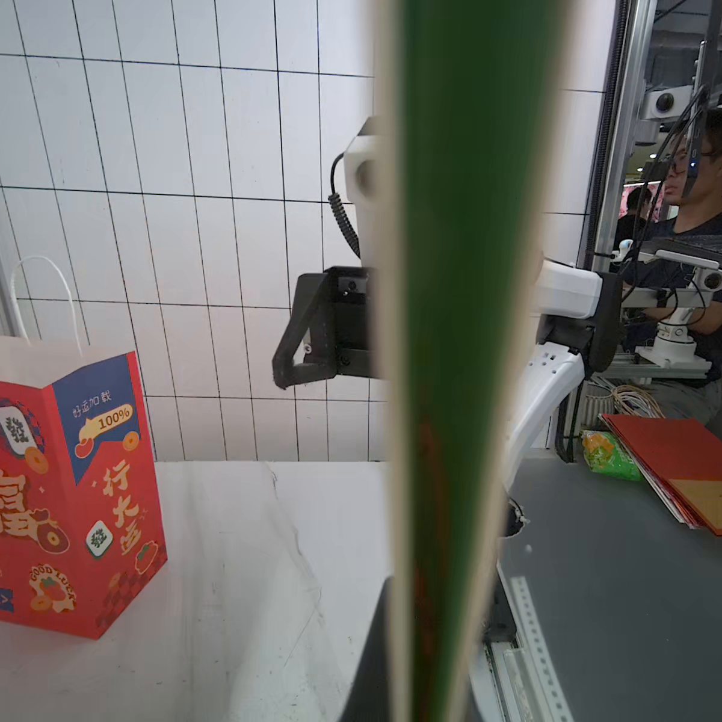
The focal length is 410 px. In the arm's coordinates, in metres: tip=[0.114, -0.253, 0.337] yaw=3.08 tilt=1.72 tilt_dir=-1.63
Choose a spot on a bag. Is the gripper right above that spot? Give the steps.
Bag: at (20, 422)
Spot straight below the gripper: (396, 592)
Offset right in the picture ≈ -0.331 m
Offset up in the picture ≈ 0.251 m
Picture right, in the arm's axes = (cos(yaw), sin(yaw)) = (cos(3.08), sin(3.08)) = (-0.998, 0.062)
Picture up, in the arm's axes = (-sin(yaw), cos(yaw)) = (-0.062, -0.998)
Move = offset right · picture right + offset up · picture up = -0.331 · (-0.998, 0.062) + 0.251 · (-0.062, -0.998) = (0.315, -0.271) m
Goal = tip + move = (0.114, -0.253) + (0.315, -0.271) = (0.429, -0.524) m
Distance to move = √(0.315² + (-0.271)²) = 0.416 m
Lined up (within 0.02 m)? 0.416 ≥ 0.02, so no
